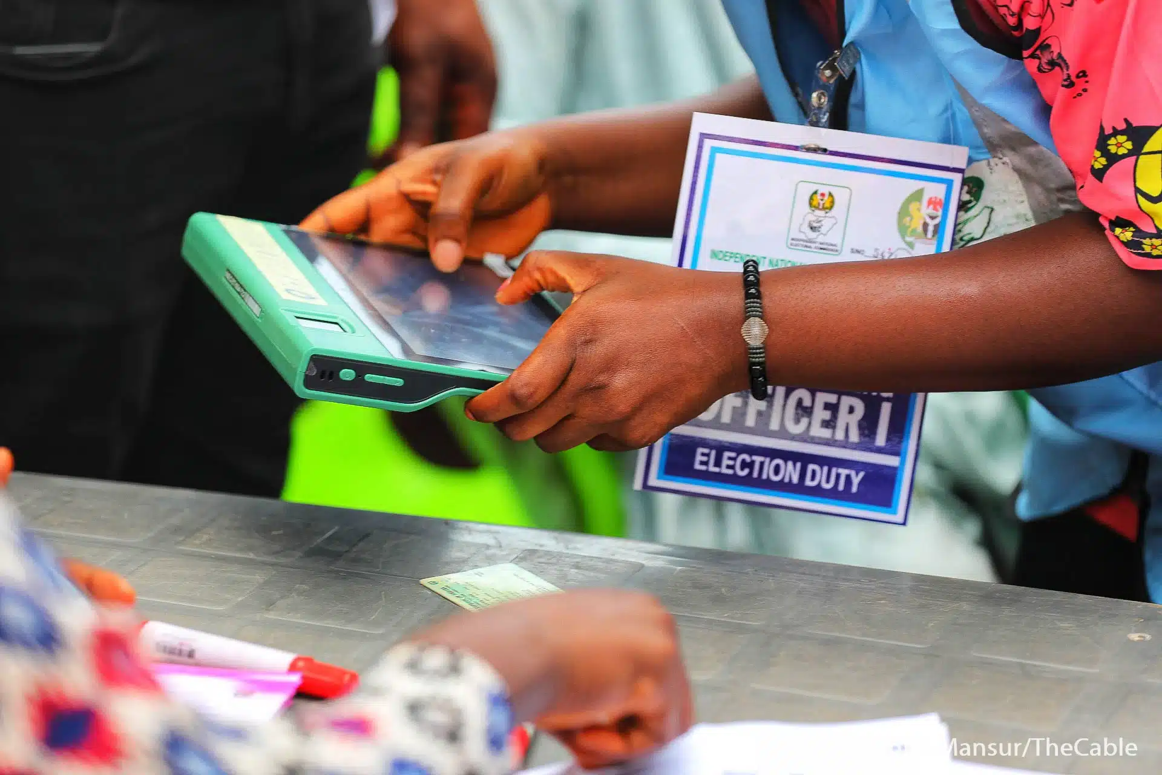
the id badge card est. width (centimeters)	15.9
the red marker pen/the tablet screen farther from lens	tablet screen
